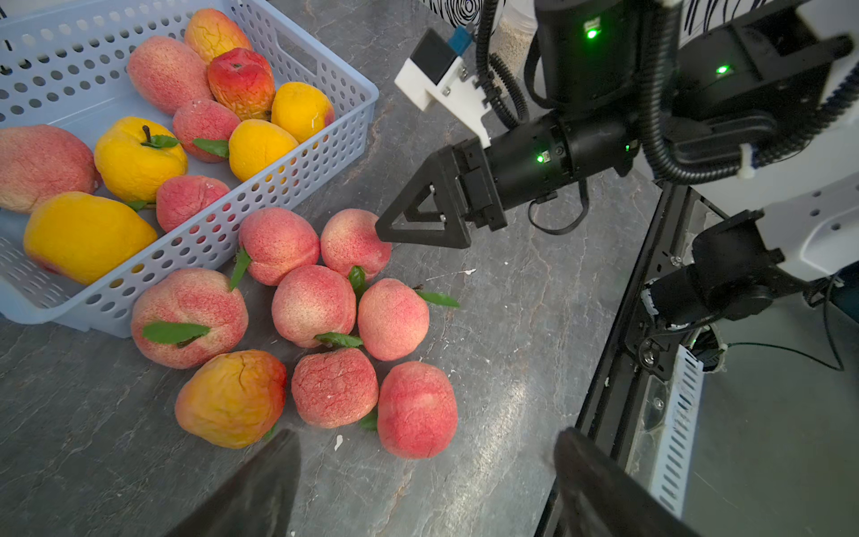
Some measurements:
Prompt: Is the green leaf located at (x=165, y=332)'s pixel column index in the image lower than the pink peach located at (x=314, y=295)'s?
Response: yes

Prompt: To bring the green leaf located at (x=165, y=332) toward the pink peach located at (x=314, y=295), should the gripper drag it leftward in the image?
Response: no

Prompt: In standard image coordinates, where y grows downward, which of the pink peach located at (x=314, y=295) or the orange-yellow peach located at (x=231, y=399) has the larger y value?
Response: the orange-yellow peach

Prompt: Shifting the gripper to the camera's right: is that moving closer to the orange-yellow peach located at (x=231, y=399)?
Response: no

